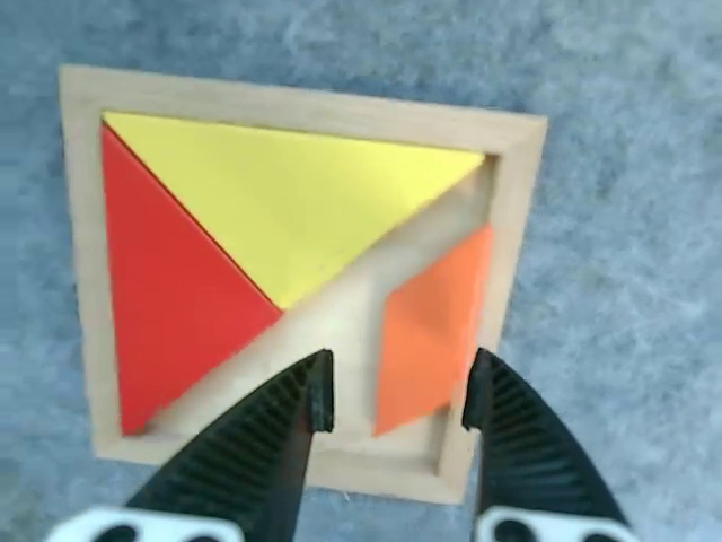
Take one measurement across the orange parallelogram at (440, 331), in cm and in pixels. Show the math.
Real size ≈ 2.8 cm
Edges: (381, 322), (478, 337)
Apparent size = √((478 - 381)² + (337 - 322)²) = 98 px
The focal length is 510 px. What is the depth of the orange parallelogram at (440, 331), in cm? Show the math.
Distance = focal length × real size / apparent size = 510 × 2.8 / 98 = 14.6 cm
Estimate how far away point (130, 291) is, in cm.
14.3
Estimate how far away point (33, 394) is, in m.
0.17
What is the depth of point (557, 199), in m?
0.14
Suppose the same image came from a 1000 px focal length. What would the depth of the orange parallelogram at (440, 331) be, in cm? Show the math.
Distance = focal length × real size / apparent size = 1000 × 2.8 / 98 = 28.6 cm
